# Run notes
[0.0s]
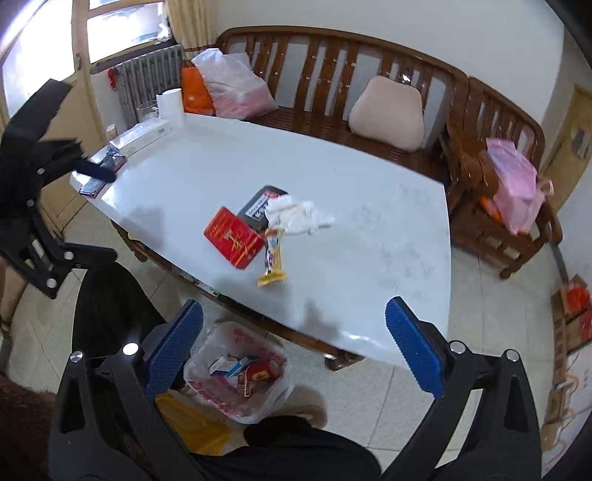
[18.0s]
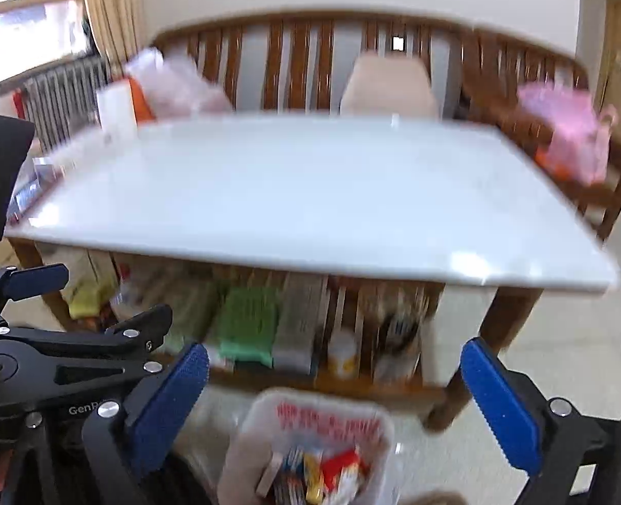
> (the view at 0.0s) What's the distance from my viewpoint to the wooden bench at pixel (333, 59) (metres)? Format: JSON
{"estimate_m": 1.058}
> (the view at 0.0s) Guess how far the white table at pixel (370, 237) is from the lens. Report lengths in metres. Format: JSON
{"estimate_m": 0.384}
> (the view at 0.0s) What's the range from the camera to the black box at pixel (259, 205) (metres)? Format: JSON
{"estimate_m": 0.376}
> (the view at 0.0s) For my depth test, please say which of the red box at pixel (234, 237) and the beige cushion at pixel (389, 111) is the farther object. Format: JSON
{"estimate": "beige cushion"}
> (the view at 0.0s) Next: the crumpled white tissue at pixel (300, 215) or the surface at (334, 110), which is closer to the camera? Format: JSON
{"estimate": "crumpled white tissue at pixel (300, 215)"}
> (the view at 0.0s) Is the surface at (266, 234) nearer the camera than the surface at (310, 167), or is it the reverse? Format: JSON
{"estimate": "surface at (266, 234)"}
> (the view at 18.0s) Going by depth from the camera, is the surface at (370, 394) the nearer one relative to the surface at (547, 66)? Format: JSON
{"estimate": true}
